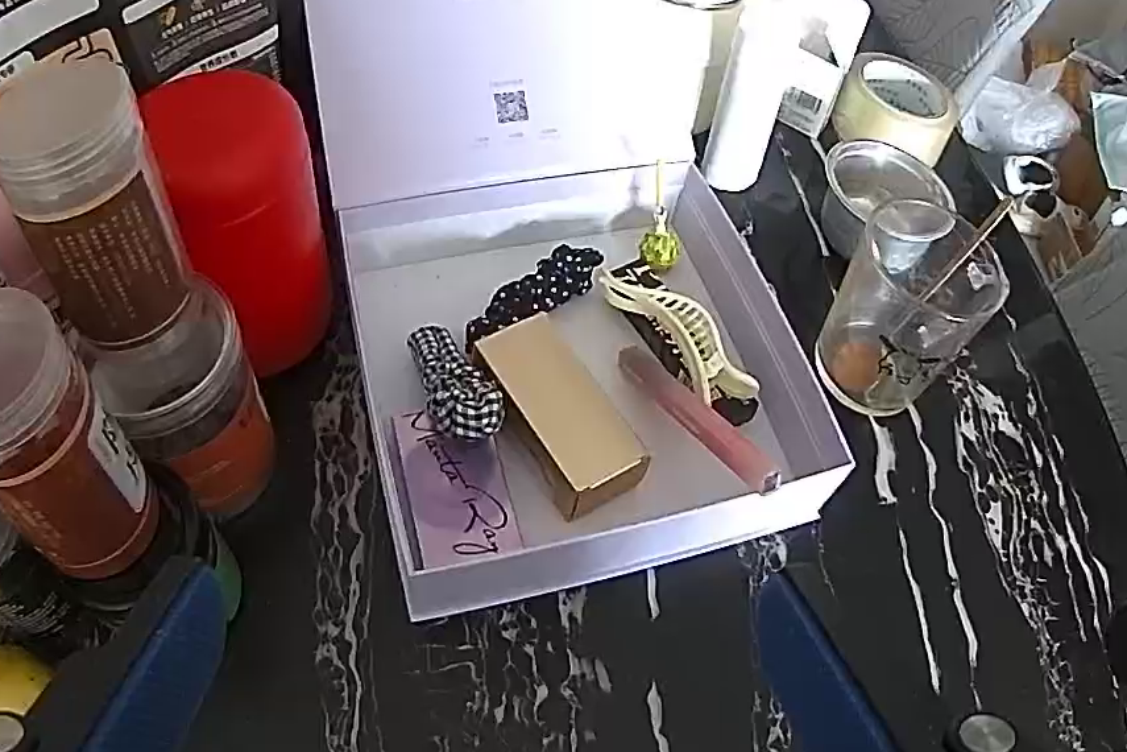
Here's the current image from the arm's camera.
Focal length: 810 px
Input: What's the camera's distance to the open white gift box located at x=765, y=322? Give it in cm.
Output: 43 cm
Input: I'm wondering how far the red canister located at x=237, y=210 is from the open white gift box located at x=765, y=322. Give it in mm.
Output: 285 mm
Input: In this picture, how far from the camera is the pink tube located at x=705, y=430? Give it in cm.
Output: 39 cm
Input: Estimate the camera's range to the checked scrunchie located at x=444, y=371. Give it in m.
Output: 0.42 m
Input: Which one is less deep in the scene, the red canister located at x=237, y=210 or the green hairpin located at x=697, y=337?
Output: the red canister
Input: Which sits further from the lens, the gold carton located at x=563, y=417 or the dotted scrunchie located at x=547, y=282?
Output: the dotted scrunchie
